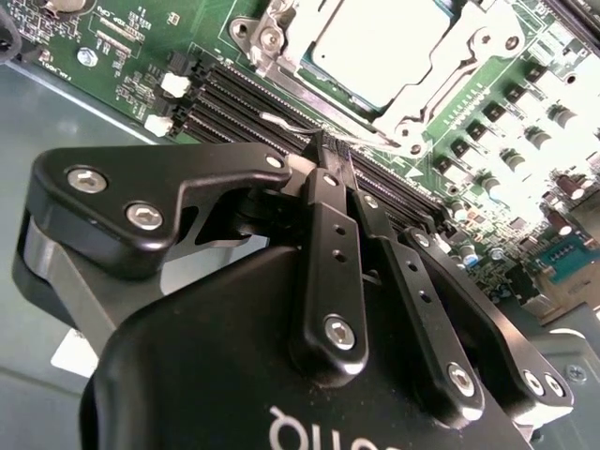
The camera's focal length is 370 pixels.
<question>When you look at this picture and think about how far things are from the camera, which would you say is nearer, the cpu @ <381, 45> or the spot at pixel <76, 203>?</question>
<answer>The spot at pixel <76, 203> is closer to the camera.</answer>
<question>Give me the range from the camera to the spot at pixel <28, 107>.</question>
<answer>I'd say 151 millimeters.</answer>
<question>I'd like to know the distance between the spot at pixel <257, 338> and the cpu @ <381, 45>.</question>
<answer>They're about 128 millimeters apart.</answer>
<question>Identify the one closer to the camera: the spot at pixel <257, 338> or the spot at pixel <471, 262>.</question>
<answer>The spot at pixel <257, 338> is in front.</answer>
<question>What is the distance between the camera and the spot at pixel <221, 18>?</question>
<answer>152 millimeters or so.</answer>
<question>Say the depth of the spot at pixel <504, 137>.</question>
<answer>The camera is 173 millimeters from the spot at pixel <504, 137>.</answer>
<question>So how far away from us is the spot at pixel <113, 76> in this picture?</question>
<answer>168 millimeters or so.</answer>
